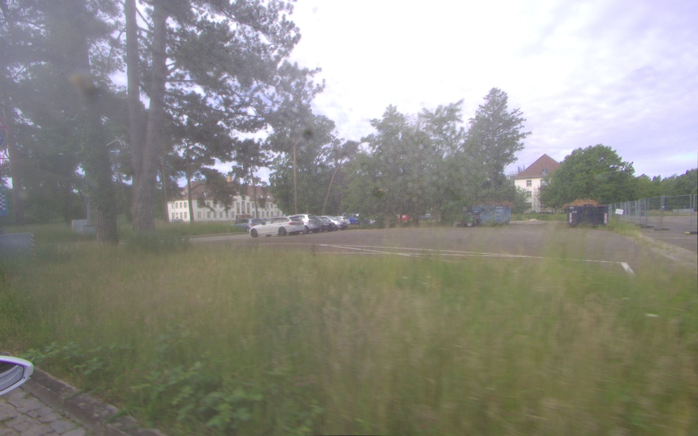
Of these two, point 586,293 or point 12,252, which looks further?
point 12,252

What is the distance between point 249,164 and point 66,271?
40.4ft

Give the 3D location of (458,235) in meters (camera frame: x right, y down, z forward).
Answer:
(5.93, 0.57, 19.35)

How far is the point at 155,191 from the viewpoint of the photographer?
46.5 feet

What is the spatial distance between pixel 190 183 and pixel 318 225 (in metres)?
22.5

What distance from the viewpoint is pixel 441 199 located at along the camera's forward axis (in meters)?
28.4

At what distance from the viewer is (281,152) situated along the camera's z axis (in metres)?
19.5

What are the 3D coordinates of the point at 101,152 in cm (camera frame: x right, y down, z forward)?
(-933, -261, 1343)

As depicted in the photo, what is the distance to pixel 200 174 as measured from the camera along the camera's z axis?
40.6 meters

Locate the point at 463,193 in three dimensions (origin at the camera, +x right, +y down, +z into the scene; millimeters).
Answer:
(9916, -2626, 31118)

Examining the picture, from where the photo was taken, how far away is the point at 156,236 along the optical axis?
38.2 ft

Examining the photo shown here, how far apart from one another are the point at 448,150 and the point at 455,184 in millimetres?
4661

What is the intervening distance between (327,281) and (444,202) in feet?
87.2

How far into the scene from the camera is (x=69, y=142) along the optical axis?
114 feet

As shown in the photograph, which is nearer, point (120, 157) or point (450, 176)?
point (450, 176)

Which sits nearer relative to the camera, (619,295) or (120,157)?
(619,295)

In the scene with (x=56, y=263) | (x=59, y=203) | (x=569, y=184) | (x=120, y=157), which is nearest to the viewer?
(x=56, y=263)

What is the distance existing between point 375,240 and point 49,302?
39.8ft

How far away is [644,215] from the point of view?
2640 centimetres

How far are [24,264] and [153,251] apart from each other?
125 inches

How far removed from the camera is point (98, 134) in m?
13.6

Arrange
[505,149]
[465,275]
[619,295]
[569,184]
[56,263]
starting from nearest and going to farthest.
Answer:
[619,295], [465,275], [56,263], [569,184], [505,149]

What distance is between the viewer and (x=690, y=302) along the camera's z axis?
3.09 m
